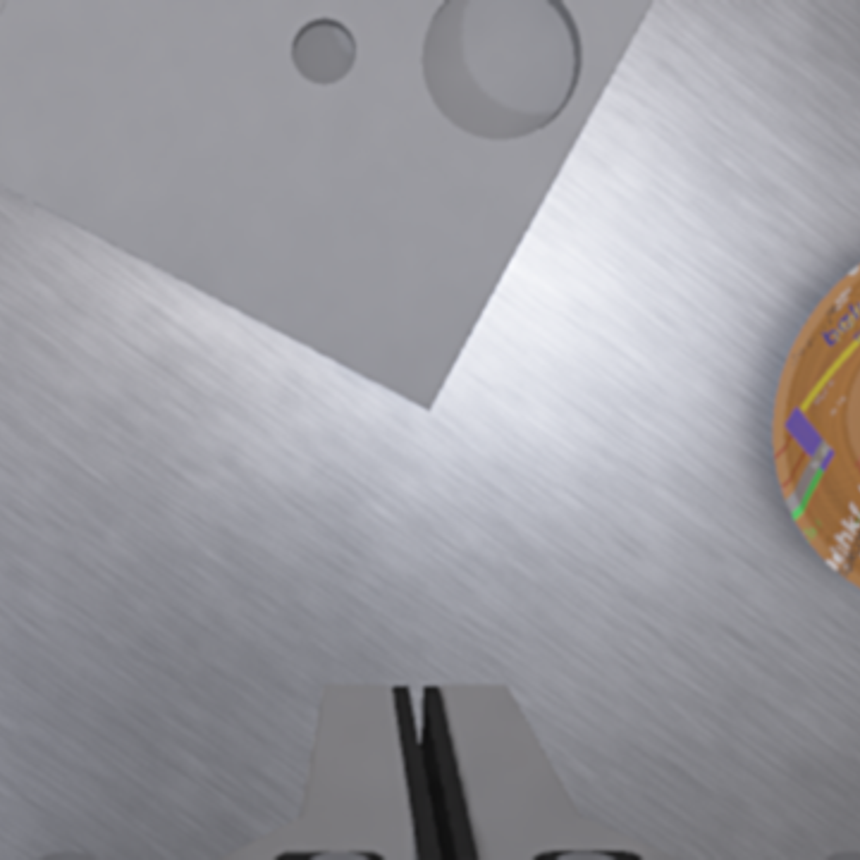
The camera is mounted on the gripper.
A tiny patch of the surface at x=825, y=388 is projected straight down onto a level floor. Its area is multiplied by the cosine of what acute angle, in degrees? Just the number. 38
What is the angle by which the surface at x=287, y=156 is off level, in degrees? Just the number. 0
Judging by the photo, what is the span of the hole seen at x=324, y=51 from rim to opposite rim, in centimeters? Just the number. 1.5
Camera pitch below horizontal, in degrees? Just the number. 80
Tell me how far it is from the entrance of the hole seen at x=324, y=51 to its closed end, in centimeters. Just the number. 1.1
